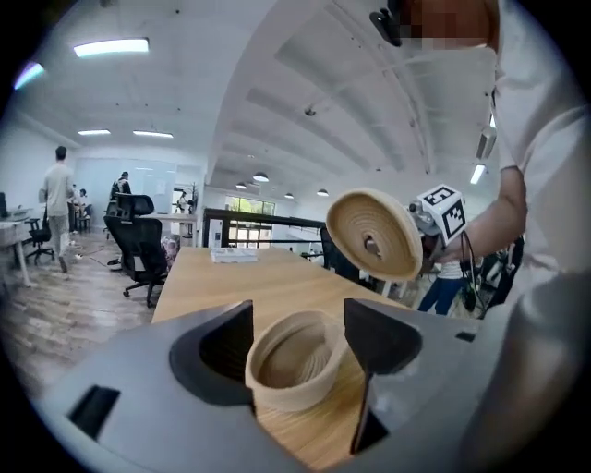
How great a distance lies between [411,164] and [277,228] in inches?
249.35

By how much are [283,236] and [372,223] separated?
666.2cm

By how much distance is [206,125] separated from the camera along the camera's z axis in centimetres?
311.8

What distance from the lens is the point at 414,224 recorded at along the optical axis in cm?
14.3

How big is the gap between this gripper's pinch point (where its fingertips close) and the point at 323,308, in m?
0.386

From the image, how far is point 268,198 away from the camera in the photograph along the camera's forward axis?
6.342 metres

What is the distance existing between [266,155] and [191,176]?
9.667ft

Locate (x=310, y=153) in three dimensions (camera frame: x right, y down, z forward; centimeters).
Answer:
(53.6, -314.3, 492.0)

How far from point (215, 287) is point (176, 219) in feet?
7.497

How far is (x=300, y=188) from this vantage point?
7.031m

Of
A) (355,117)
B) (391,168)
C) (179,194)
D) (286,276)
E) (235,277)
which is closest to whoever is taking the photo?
(235,277)

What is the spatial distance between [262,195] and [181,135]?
4.041 meters

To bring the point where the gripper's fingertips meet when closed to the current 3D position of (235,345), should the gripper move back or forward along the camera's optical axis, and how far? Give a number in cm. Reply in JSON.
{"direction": "back", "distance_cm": 4.9}

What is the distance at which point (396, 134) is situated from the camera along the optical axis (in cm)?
272.9

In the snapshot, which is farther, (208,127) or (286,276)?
(208,127)

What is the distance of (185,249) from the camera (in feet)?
2.369

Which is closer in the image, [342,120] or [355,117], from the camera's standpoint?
[355,117]

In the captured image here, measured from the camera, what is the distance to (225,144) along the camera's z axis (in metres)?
4.251

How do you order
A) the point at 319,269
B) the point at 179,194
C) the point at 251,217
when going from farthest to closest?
the point at 179,194 → the point at 251,217 → the point at 319,269

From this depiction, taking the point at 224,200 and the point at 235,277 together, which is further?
the point at 224,200

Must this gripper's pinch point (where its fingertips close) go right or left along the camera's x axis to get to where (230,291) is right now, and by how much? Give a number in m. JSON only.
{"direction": "left", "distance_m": 0.243}

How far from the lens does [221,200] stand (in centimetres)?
567.3

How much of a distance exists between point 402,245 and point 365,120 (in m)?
3.958

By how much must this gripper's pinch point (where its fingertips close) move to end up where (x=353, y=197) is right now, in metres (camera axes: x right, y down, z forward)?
(0.069, -0.105, 0.069)

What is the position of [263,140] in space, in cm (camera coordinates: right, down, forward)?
(-112.7, -321.1, 415.1)

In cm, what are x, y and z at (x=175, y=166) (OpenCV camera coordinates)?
(-414.0, -235.0, 360.5)

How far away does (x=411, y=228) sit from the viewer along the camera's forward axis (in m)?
0.141
